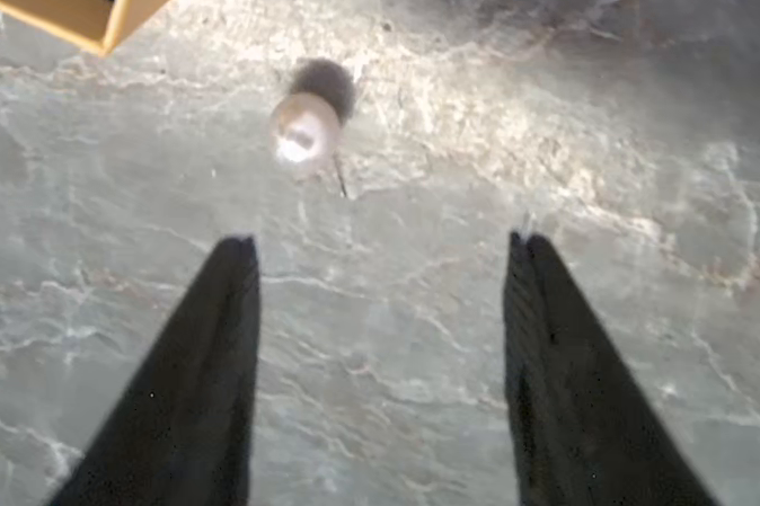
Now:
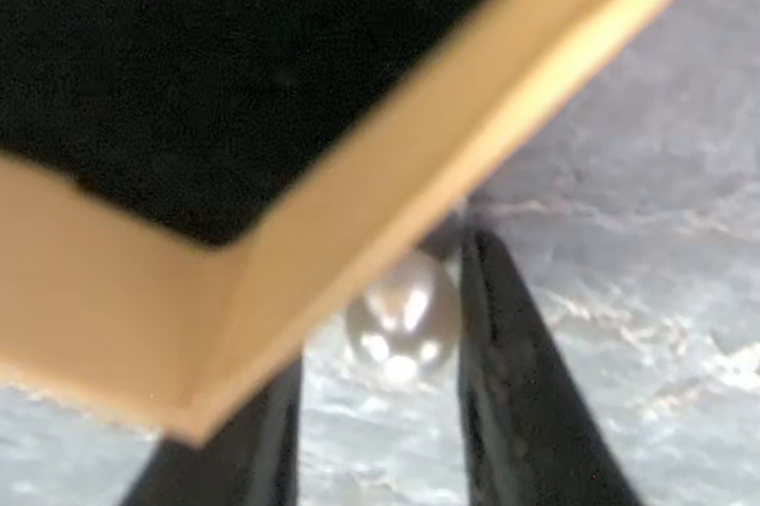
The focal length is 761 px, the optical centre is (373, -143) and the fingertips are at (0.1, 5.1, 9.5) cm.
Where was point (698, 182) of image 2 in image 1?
[465, 16]
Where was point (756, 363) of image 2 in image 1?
[591, 191]
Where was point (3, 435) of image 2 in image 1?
[106, 334]
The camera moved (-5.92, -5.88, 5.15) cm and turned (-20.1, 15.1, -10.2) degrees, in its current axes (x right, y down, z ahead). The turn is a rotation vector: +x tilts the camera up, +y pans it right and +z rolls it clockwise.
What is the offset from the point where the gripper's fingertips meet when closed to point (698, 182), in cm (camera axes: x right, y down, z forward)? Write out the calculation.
Same point in image 1: (465, 16)
Lens distortion: small
Without the rotation = (465, 16) rotated by (20.1, -15.1, 10.2) degrees = (257, -258)
Shift in x = 257 - 698 = -441 px
Pixels from centre = 257 - 373 = -116 px
Depth = (focal length × move right - pixels from centre × move ahead) / shift = (761 × (-5.92) - (-116) × 5.15) / (-441) = (-4505.12 - (-597.4)) / (-441) = -3907.72 / (-441) = 8.9 cm
Right of the camera ≈ 3.8 cm
Down from the camera ≈ 3.5 cm
From the fingertips = (right, down, depth) - fingertips = (3.8, 3.5, 8.9) - (0.1, 5.1, 9.5) = (3.7, -1.6, -0.6) cm
Between the fingers? maybe
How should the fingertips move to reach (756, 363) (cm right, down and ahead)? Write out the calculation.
Same point in image 1: (591, 191)
Lens distortion: small
Without the rotation = (591, 191) rotated by (20.1, -15.1, 10.2) degrees = (342, -88)
Shift in y = -88 - 363 = -451 px
Pixels from centre = -88 - (-143) = 55 px
Depth = (focal length × move down - pixels from centre × move ahead) / shift = (761 × (-5.88) - 55 × 5.15) / (-451) = (-4474.68 - 283.25) / (-451) = -4757.93 / (-451) = 10.5 cm
Right of the camera ≈ 5.3 cm
Down from the camera ≈ 6.5 cm
From the fingertips = (right, down, depth) - fingertips = (5.3, 6.5, 10.5) - (0.1, 5.1, 9.5) = (5.2, 1.4, 1.0) cm
Between the fingers? no
